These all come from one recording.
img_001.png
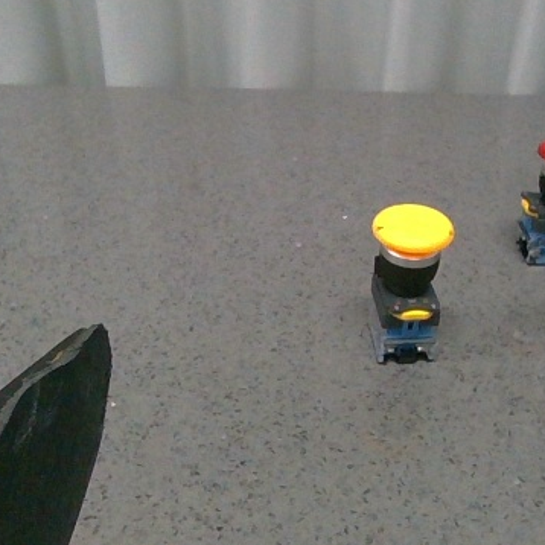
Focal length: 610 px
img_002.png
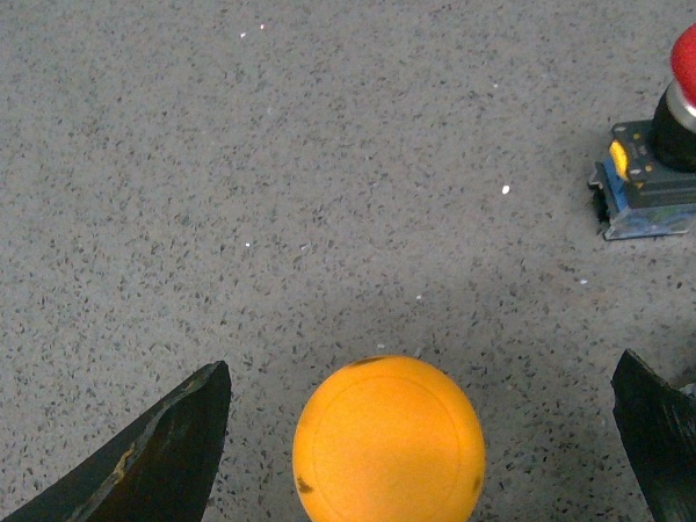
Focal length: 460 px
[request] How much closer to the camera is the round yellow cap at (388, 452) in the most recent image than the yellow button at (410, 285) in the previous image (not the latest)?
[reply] 202 mm
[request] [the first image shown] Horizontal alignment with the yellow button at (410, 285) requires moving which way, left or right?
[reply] right
